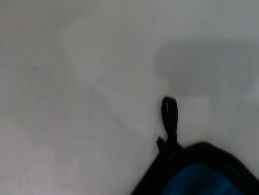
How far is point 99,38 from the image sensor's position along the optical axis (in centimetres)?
23.0

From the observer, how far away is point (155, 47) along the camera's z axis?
0.238 m

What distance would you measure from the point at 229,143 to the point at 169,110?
64mm

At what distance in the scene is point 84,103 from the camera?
0.727ft

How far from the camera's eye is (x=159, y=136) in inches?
8.89

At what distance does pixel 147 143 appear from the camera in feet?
0.735

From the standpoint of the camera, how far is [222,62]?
0.240 m

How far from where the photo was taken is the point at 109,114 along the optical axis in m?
0.223

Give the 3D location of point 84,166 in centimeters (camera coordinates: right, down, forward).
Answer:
(-4.2, 6.0, 21.7)

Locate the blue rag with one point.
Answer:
[203, 179]

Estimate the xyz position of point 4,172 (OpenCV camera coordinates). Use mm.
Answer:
(-109, 63, 211)

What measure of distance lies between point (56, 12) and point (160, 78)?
11.4 cm

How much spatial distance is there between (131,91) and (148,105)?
0.82 inches

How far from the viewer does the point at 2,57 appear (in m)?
0.218

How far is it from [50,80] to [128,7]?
0.101 m
